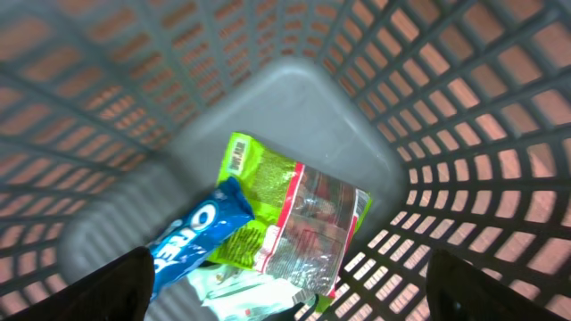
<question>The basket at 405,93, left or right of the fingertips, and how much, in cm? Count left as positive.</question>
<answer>-11.0</answer>
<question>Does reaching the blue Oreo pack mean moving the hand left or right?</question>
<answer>left</answer>
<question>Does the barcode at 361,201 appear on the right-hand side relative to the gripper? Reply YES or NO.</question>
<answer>YES</answer>
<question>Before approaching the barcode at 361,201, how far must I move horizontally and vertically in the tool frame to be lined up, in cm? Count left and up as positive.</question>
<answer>-8.4, -11.0</answer>
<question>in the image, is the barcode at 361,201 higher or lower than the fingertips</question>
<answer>higher</answer>
